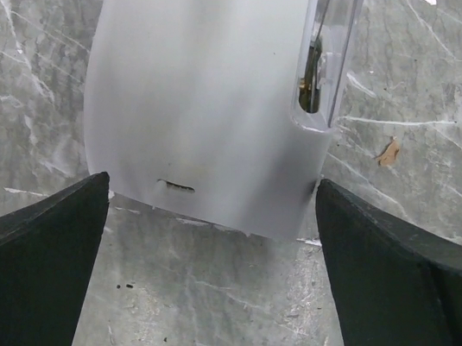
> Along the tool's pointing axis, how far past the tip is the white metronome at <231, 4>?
About 0.023 meters.
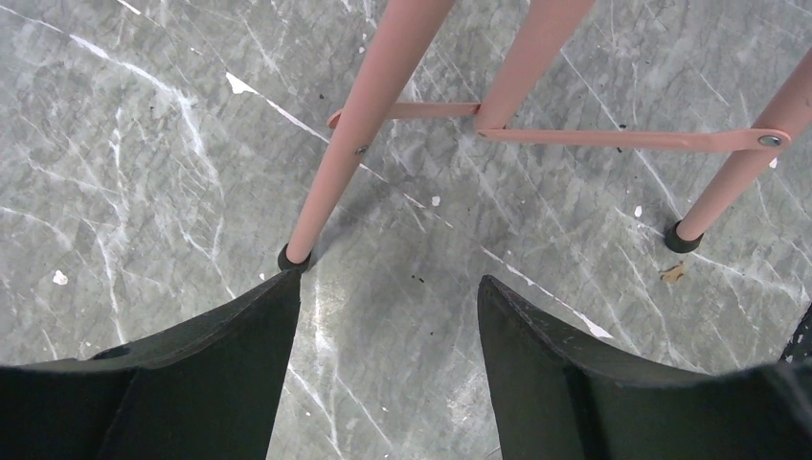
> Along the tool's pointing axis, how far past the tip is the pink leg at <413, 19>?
About 0.021 meters.
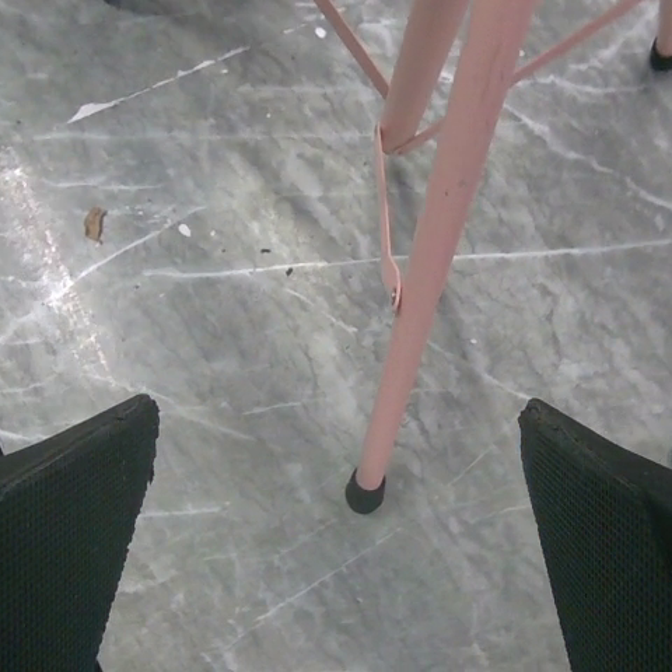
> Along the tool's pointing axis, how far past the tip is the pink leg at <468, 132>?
About 0.053 meters.
